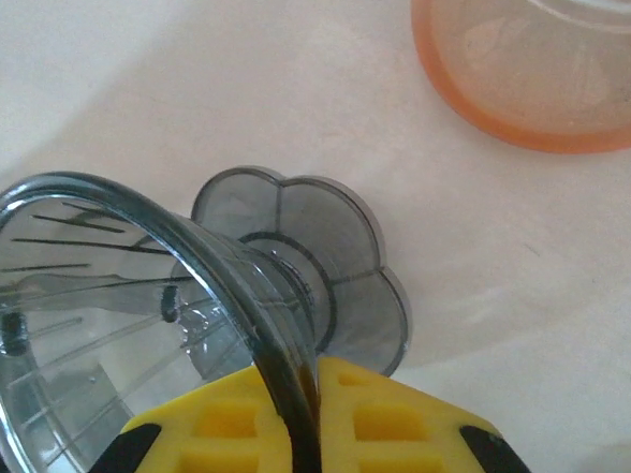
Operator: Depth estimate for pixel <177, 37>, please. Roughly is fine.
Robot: 0.19 m
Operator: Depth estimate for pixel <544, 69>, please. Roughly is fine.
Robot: 0.15 m
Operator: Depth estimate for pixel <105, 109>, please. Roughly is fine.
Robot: 0.20 m
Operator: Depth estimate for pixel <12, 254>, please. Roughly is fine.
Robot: 0.11 m
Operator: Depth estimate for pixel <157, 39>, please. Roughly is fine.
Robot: 0.19 m
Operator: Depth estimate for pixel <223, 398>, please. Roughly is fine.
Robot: 0.07 m
